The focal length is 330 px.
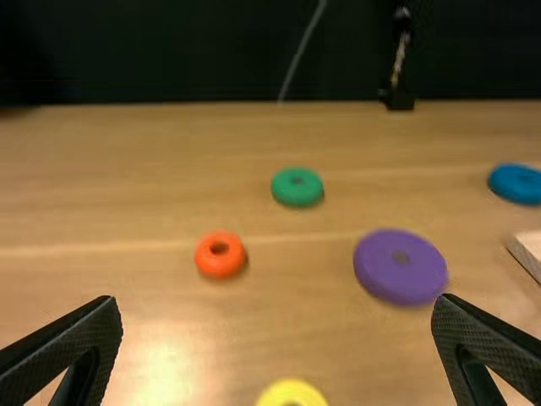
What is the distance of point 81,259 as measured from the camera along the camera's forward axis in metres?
0.294

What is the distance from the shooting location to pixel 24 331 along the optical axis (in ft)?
0.779

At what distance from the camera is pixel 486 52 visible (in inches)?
25.95

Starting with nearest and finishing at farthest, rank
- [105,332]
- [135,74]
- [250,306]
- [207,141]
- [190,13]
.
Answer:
[105,332], [250,306], [207,141], [190,13], [135,74]

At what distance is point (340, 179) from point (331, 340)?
21.5cm

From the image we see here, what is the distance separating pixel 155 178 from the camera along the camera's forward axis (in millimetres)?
399

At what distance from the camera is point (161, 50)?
1.817 feet

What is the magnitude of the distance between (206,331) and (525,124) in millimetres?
613

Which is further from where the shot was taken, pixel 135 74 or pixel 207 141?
pixel 135 74

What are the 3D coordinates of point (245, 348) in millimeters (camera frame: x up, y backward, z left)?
(-104, -231, 20)

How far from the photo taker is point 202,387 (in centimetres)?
21.0

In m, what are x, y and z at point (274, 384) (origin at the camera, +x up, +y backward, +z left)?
(-0.108, -0.194, -0.001)

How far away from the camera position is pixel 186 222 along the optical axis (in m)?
0.337

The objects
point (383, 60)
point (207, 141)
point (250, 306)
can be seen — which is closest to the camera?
point (250, 306)

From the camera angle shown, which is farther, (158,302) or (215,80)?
(215,80)

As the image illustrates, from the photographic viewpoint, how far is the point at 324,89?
0.621m

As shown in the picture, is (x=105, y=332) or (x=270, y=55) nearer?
(x=105, y=332)

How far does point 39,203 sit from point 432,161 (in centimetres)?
48.5

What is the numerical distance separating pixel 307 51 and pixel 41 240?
0.492 metres

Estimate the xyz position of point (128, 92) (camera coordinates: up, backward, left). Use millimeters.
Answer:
(194, -585, 258)

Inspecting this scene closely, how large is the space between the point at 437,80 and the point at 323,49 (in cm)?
26.9

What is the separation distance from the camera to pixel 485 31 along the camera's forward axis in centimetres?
63.4

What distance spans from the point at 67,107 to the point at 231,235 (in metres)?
0.460
